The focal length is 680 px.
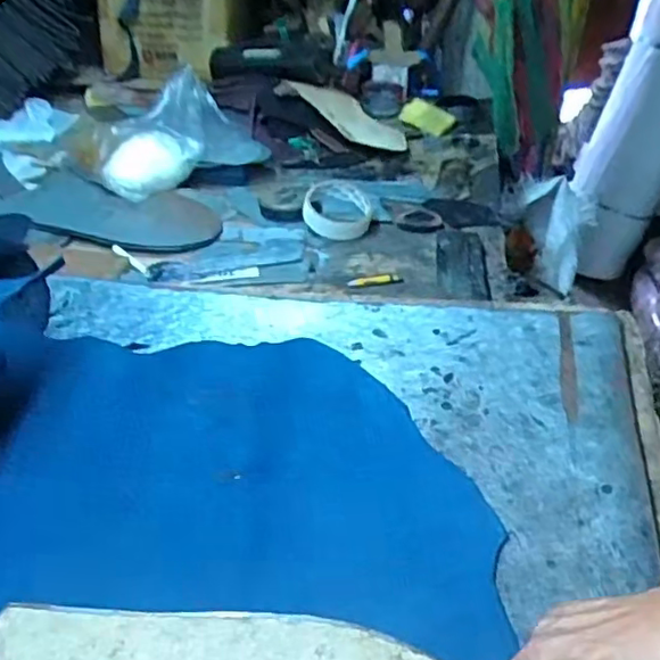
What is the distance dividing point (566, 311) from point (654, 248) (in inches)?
68.20

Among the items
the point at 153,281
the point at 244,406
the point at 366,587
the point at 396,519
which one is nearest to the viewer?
the point at 366,587

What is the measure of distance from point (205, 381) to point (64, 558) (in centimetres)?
18.3

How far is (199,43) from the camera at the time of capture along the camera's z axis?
1263 millimetres

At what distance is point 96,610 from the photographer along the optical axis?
0.43 metres

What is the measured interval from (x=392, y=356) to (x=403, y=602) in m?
0.24

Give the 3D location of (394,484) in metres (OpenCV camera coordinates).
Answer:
(0.048, 0.115, 0.509)

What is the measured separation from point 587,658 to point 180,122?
0.85 meters

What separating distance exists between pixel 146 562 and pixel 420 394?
256 millimetres

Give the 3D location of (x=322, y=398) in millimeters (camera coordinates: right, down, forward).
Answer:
(-6, 57, 568)

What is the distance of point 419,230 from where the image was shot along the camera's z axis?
33.21 inches

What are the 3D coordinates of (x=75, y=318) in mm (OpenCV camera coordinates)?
(-256, -12, 689)

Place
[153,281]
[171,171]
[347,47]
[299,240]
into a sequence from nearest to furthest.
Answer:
1. [153,281]
2. [299,240]
3. [171,171]
4. [347,47]

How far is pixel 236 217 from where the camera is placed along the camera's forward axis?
88.6cm

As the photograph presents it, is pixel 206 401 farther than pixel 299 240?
No

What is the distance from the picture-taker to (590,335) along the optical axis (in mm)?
614

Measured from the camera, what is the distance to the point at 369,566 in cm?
45.5

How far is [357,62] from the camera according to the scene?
1.19 m

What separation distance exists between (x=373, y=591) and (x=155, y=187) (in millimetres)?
719

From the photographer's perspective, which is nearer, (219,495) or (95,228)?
(219,495)

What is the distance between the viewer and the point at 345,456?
1.731ft

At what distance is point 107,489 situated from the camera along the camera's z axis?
1.674ft

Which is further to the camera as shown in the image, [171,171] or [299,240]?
[171,171]
